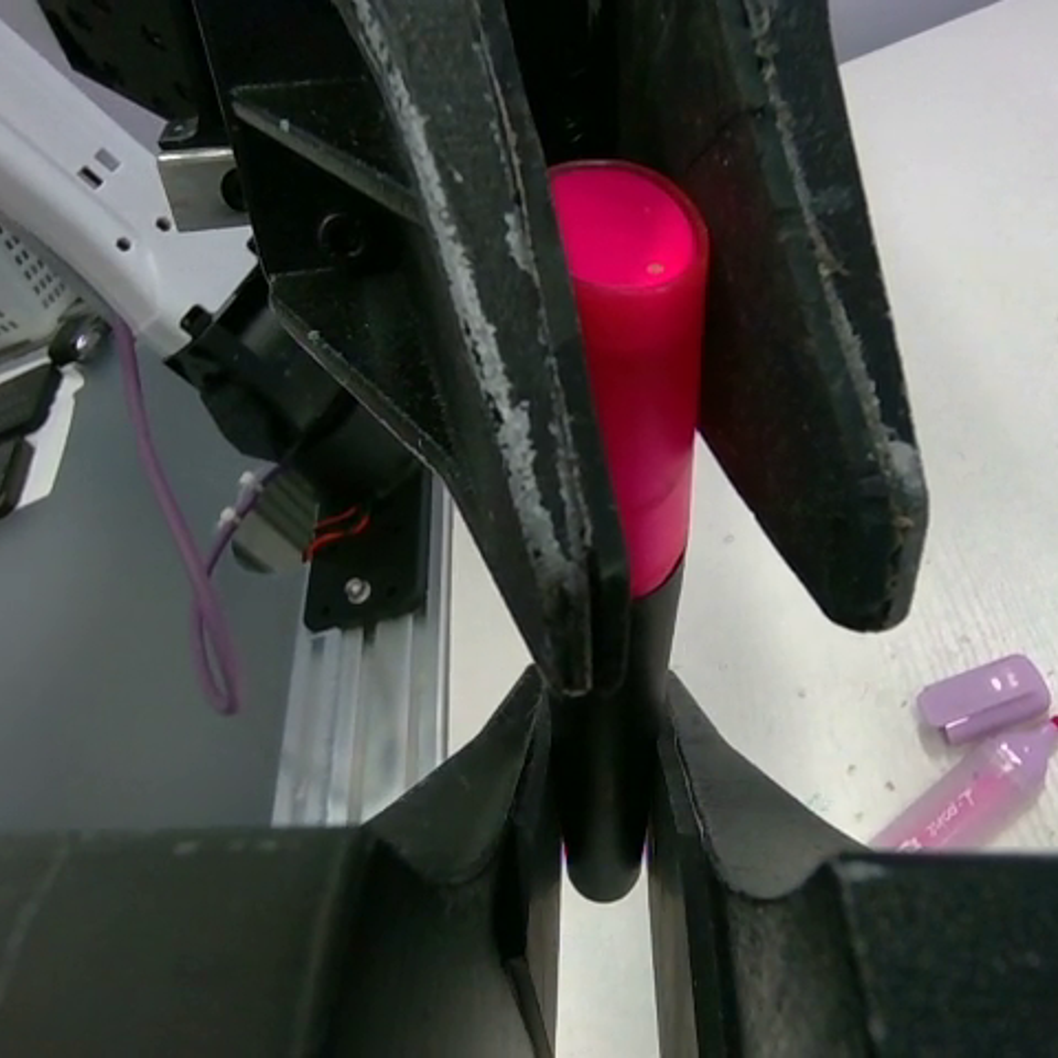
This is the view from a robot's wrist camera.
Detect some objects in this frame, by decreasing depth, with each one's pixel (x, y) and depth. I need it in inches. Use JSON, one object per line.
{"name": "purple marker cap", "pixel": [1008, 691], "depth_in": 12.1}
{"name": "pink marker", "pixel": [635, 250], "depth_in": 2.4}

